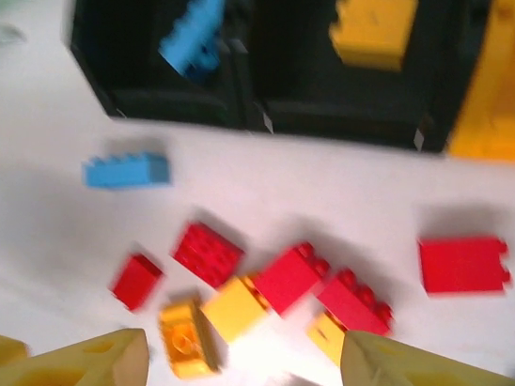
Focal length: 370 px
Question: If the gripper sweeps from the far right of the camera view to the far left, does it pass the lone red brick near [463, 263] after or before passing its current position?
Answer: before

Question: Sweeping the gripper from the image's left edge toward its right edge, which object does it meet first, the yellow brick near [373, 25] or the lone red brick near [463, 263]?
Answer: the yellow brick

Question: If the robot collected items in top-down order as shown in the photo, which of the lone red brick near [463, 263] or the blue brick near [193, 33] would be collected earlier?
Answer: the blue brick

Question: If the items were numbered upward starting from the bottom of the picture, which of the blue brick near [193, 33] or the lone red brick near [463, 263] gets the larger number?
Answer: the blue brick

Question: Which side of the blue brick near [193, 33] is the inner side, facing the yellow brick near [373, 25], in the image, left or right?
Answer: right

